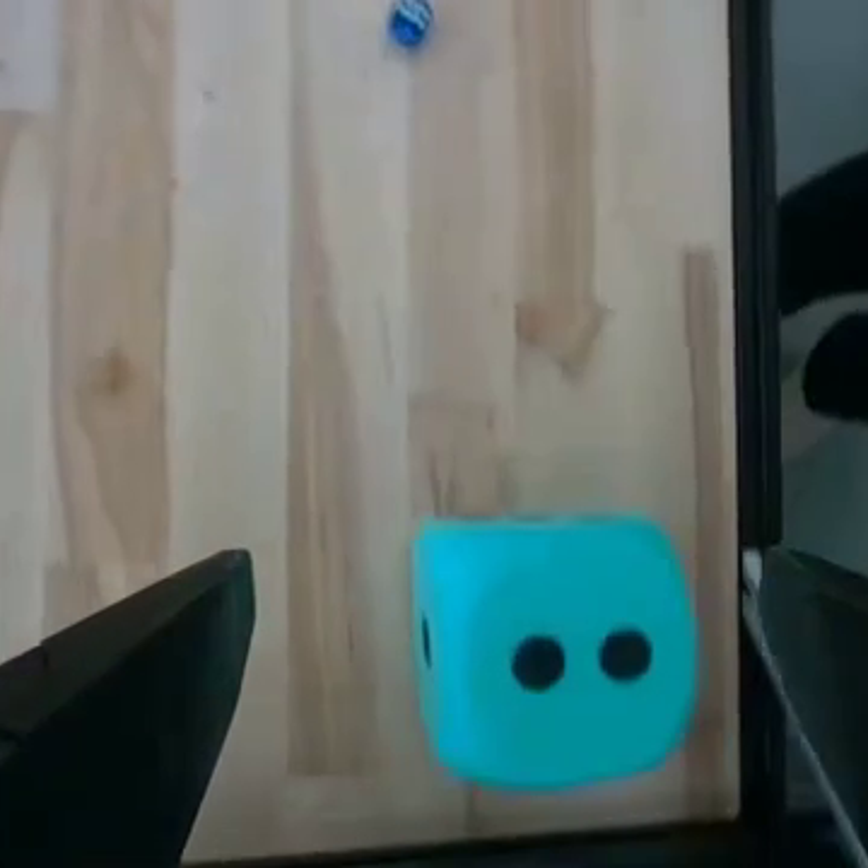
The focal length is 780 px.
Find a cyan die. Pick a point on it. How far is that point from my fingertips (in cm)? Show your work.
Where the fingertips would meet: at (513, 577), depth ≈ 11.0 cm
Cyan die: at (555, 623), depth ≈ 22.8 cm
Forward = object depth - fingertip depth = 22.8 - 11.0 = 11.8 cm
Right of the fingertips ≈ 2.3 cm
Down from the fingertips ≈ 3.4 cm
Total distance = sqrt(forward^2 + right^2 + down^2) = sqrt(11.8^2 + 2.3^2 + 3.4^2) = 12.5 cm
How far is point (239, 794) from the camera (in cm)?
28.7
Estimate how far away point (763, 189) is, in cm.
33.6
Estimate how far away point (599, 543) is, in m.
0.23
